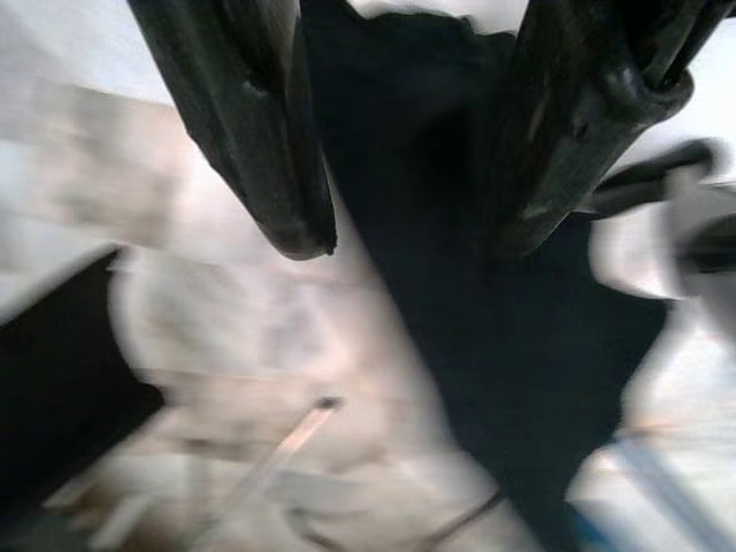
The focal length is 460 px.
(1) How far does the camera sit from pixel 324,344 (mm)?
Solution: 984mm.
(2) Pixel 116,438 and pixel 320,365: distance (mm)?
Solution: 411mm.
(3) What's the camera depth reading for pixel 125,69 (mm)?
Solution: 821mm.
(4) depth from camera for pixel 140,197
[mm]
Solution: 925mm.
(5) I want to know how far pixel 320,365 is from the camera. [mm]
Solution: 1014mm.
